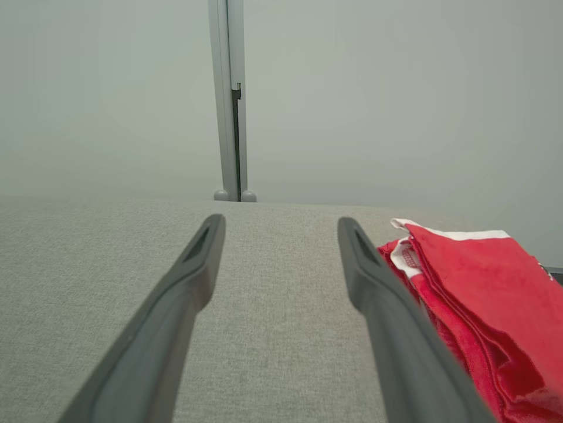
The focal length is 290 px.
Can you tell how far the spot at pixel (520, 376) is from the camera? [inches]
5.8
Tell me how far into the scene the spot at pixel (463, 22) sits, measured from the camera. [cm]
53.6
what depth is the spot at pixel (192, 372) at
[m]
0.204
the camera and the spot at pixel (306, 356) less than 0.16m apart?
no
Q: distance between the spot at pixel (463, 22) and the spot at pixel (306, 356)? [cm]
66.7
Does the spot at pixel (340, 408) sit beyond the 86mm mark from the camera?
yes
